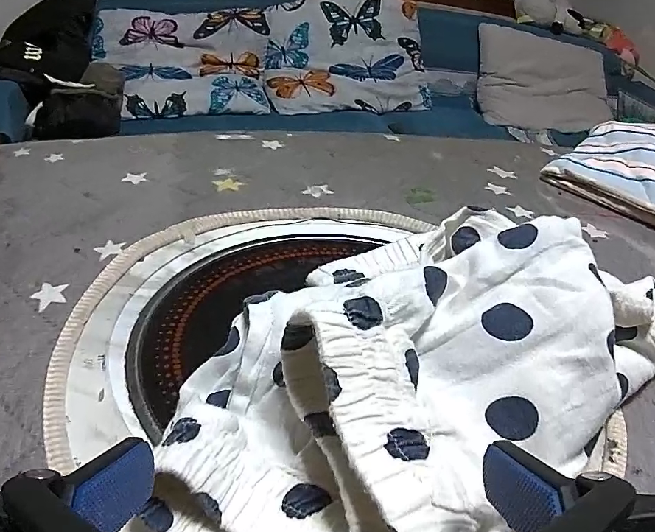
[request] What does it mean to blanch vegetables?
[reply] Boil briefly, then cool in ice water
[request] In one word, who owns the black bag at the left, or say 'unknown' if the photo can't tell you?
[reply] Unknown
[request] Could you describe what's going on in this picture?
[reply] A spotted white garment lies crumpled over a round mat on a grey surface with stars, with a gripper in front and a sofa with cushions behind.
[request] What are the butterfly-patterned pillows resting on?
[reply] The butterfly-patterned pillows are resting on a blue sofa.
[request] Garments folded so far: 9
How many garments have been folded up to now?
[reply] So far, 9 garments have been folded.
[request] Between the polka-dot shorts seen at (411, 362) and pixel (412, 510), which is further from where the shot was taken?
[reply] polka-dot shorts seen at (411, 362)
